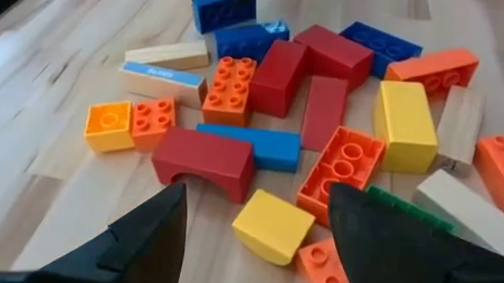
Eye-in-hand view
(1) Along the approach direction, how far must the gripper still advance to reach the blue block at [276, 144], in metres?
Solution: 0.136
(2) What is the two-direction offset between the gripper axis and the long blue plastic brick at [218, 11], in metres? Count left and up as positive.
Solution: (0.016, 0.050)
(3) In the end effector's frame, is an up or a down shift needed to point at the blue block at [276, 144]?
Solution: down
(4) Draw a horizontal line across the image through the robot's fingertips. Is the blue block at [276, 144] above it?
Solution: yes
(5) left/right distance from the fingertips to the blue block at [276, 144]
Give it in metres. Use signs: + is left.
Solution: -0.026
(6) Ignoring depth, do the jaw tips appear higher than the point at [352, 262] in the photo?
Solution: yes
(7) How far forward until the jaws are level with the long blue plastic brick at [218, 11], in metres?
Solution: 0.262
